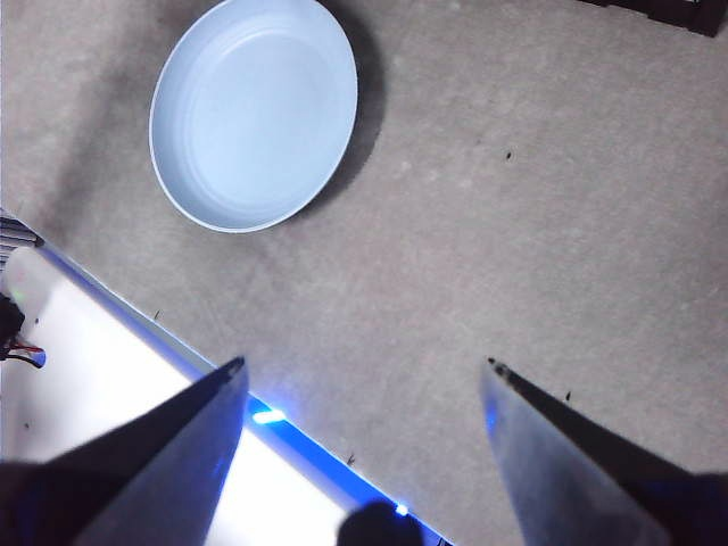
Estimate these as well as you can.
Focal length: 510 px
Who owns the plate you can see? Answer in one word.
Unknown
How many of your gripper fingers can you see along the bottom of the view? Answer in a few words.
Two fingers
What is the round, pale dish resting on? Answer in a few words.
A greyish-brown flat surface
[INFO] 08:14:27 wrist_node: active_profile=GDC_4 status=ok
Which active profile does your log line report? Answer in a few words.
GDC_4
Who's farther from the camera here, the blue plate @ (256, 114) or the spot at (540, 242)?
the blue plate @ (256, 114)
